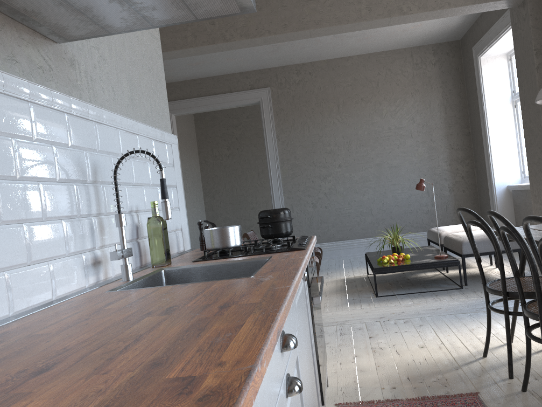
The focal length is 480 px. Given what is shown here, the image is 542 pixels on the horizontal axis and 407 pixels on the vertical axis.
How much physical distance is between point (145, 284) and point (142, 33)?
1.45 meters

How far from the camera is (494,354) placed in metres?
2.81

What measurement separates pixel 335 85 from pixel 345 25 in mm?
3009

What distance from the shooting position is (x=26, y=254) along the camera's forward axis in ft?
4.40

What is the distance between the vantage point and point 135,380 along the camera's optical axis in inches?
25.7

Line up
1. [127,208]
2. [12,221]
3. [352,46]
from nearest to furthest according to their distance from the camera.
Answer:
[12,221]
[127,208]
[352,46]

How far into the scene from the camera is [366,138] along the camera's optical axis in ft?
25.6

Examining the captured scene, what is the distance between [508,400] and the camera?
87.7 inches

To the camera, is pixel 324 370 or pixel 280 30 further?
pixel 280 30

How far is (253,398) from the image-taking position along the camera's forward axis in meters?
0.60

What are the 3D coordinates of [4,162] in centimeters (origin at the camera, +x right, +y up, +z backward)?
(-71, 11, -130)

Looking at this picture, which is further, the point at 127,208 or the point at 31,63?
the point at 127,208

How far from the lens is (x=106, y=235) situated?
5.92ft

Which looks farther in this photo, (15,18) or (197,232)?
(197,232)

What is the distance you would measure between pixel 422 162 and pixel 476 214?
5416 mm

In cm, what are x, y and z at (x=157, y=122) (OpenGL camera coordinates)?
(-61, 44, -262)

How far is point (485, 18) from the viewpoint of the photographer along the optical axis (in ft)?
20.8

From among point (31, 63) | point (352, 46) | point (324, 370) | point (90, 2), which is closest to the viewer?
point (90, 2)

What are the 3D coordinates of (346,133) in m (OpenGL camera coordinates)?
(1.26, 1.16, -7.84)

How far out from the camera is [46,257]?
1.43m

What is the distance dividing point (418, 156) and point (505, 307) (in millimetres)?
5480

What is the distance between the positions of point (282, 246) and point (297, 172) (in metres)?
5.75

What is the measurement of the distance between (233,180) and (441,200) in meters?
4.60
